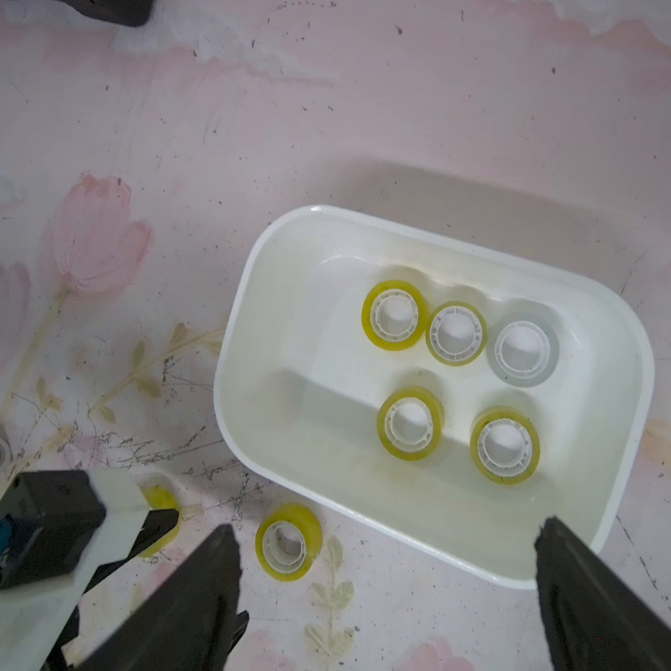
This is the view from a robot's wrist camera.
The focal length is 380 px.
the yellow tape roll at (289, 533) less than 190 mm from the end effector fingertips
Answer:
No.
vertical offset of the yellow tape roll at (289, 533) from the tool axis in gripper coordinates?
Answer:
Down by 189 mm.
